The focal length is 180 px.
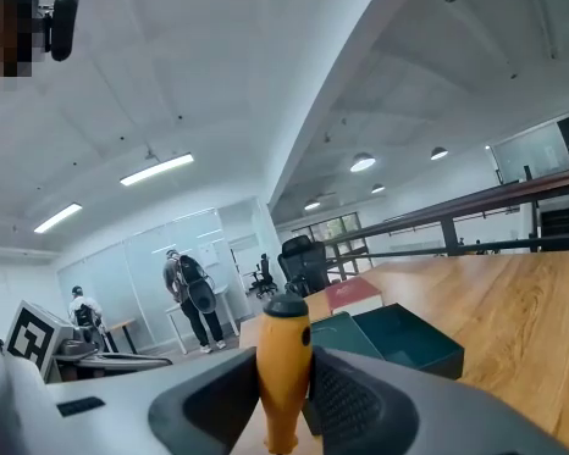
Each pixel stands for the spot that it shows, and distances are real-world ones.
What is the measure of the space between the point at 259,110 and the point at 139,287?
3.957 meters

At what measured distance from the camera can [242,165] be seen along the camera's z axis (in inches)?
154.34

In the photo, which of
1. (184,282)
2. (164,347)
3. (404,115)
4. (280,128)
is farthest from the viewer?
(404,115)

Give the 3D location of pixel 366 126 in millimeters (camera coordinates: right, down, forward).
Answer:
(1927, -2470, 4024)

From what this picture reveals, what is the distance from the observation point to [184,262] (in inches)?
85.21

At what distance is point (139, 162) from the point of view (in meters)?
2.903

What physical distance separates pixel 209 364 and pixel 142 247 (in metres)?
4.297

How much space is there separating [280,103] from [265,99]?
0.505 metres

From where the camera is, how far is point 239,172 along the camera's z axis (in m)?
3.877

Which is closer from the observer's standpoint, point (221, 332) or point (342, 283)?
point (342, 283)

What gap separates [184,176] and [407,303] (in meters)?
4.095

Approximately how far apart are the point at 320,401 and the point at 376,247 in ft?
24.869

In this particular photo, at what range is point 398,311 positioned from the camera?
37.9 cm

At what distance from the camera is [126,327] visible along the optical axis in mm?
2677

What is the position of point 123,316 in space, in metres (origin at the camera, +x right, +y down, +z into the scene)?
(-3.395, 1.722, 2.838)

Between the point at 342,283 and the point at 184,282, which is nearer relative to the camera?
the point at 342,283

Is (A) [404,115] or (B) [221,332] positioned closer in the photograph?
(B) [221,332]

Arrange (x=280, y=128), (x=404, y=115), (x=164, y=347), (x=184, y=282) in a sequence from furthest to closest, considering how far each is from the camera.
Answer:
(x=404, y=115) > (x=164, y=347) > (x=280, y=128) > (x=184, y=282)

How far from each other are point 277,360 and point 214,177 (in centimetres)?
412.6

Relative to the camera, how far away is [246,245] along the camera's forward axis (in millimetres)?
5140

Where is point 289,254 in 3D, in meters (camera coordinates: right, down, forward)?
(0.055, 0.271, 1.849)

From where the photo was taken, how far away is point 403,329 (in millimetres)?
345

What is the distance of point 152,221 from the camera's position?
11.002ft
